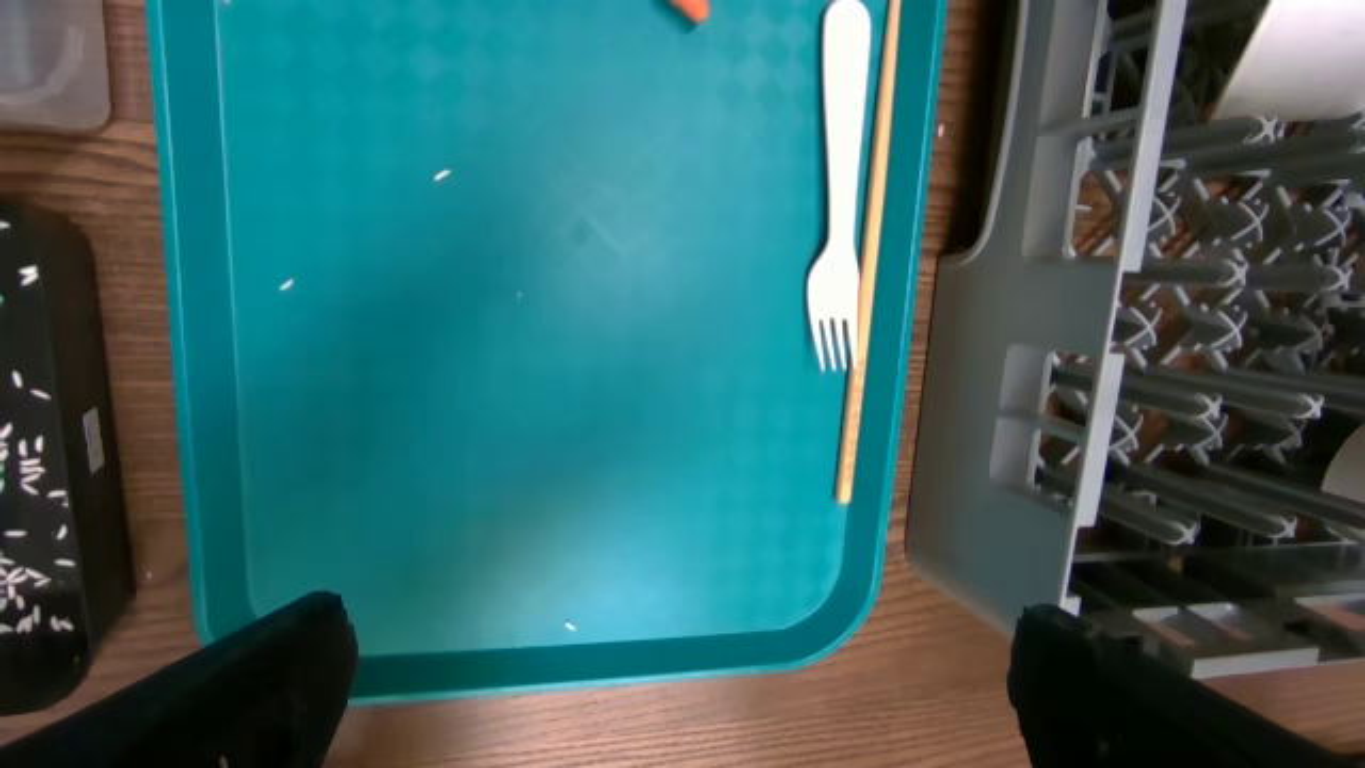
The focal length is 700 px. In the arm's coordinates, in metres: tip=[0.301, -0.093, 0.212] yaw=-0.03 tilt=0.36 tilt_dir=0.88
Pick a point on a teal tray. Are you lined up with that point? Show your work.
Teal tray: pixel (508, 404)
Where the gripper would land: (569, 379)
Offset right in the picture ≈ -0.026 m
Offset up in the picture ≈ -0.010 m
Picture right, in the arm's axes = (cos(yaw), sin(yaw)) = (cos(-0.03), sin(-0.03)) = (1.000, -0.030)
Picture up, in the arm's axes = (-sin(yaw), cos(yaw)) = (0.030, 1.000)
Move = offset right × picture right + offset up × picture up = -0.026 × (1.000, -0.030) + (-0.010) × (0.030, 1.000) = (-0.026, -0.009) m
New position = tip + move = (0.301, -0.093) + (-0.026, -0.009) = (0.275, -0.102) m
Distance to move = √((-0.026)² + (-0.009)²) = 0.028 m
Lined up (within 0.02 m)? 0.028 ≥ 0.02, so no
